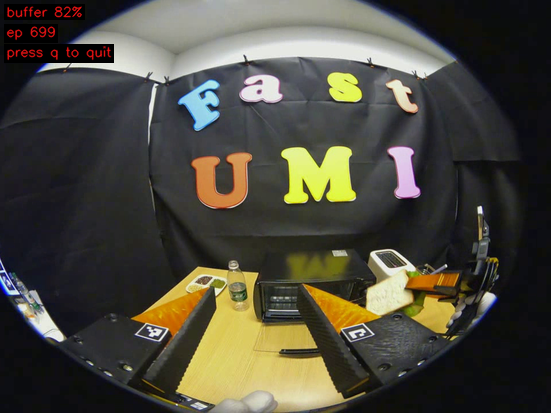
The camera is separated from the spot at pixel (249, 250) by 33.7 inches.
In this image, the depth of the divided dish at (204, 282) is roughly 25.6 inches.
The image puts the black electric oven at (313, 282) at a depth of 15.7 inches.
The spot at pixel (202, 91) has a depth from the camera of 29.4 inches.
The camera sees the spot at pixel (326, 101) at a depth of 29.7 inches.
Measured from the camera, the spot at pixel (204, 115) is 30.9 inches away.
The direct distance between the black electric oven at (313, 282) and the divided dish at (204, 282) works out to 18.9 inches.
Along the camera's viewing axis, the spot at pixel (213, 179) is 33.2 inches out.
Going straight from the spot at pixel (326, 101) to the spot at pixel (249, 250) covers 36.6 inches.
